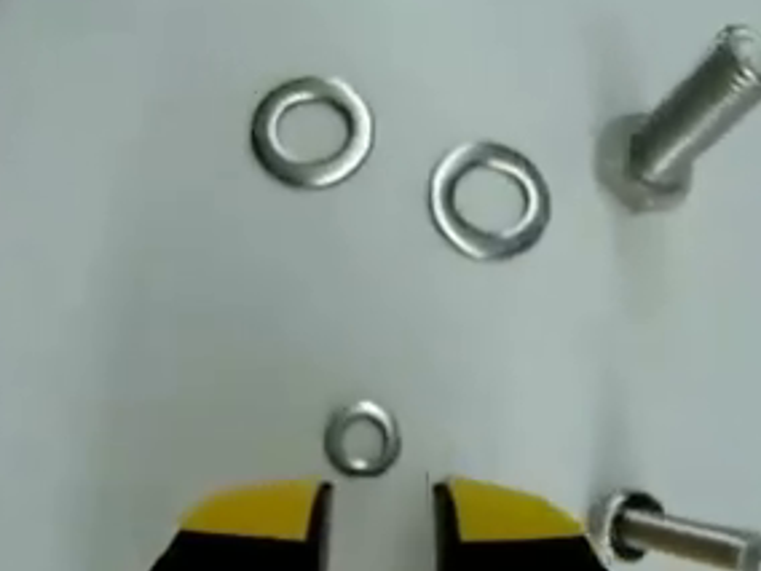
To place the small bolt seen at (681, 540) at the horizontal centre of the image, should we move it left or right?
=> left
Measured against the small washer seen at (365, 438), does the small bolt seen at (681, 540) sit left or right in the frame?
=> right
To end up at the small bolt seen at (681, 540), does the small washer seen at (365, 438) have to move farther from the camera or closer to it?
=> closer
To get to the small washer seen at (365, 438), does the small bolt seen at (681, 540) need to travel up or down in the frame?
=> up
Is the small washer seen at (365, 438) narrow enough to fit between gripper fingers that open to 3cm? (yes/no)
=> yes
